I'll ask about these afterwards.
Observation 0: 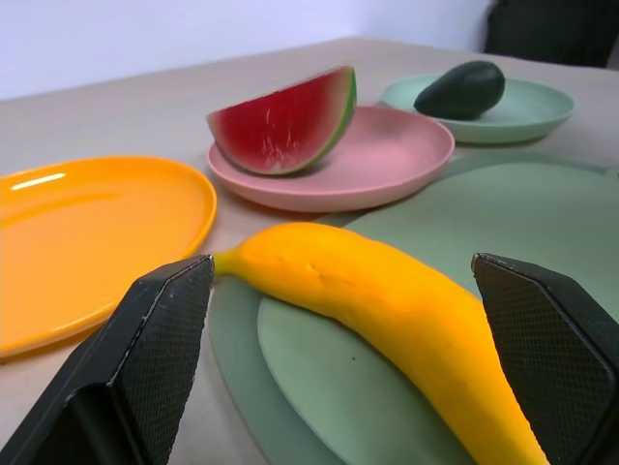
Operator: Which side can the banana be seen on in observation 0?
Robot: right
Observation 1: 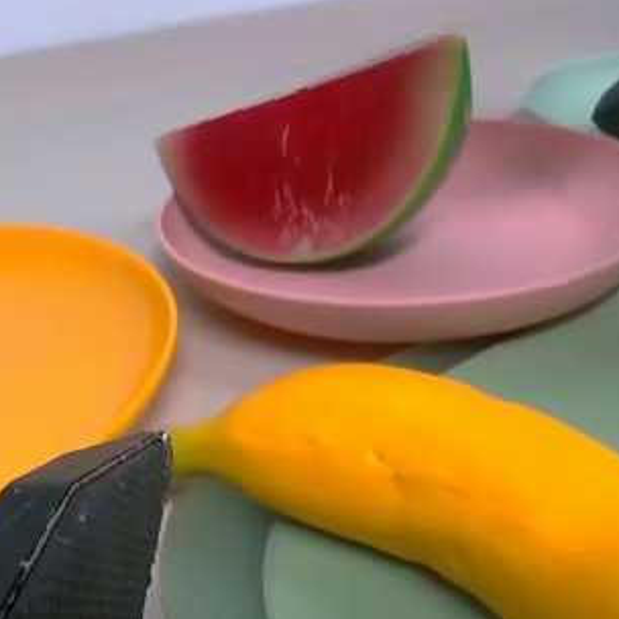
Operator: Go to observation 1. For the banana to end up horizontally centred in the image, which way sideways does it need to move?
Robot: left
